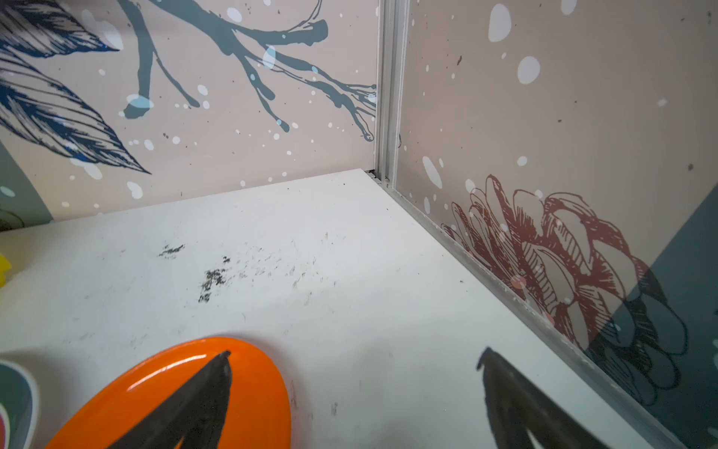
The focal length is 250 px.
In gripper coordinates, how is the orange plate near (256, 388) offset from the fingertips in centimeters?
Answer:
left by 7.5 cm, down by 10.4 cm and forward by 5.6 cm
